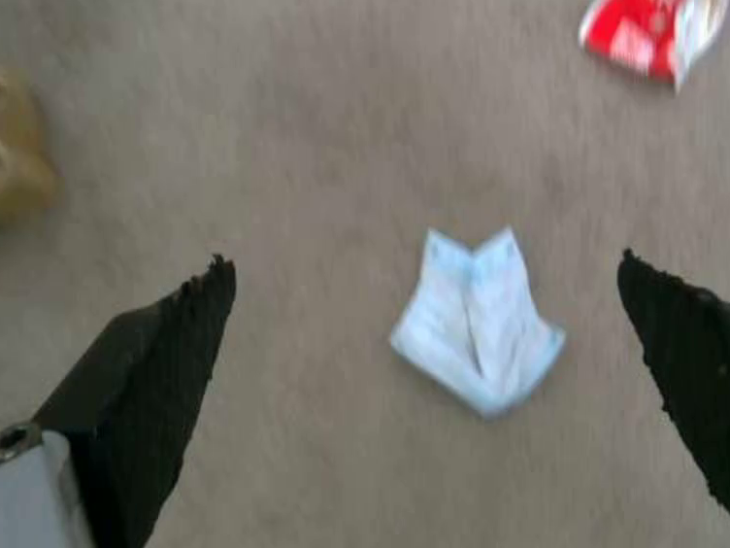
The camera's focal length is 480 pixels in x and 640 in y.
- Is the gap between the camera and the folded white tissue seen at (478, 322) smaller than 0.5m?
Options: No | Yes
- Yes
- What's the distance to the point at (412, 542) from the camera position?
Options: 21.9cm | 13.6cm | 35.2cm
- 35.2cm
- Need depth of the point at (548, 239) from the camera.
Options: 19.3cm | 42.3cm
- 42.3cm
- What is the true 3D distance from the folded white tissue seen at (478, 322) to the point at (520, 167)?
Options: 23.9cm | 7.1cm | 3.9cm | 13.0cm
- 13.0cm
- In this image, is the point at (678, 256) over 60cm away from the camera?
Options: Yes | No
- No
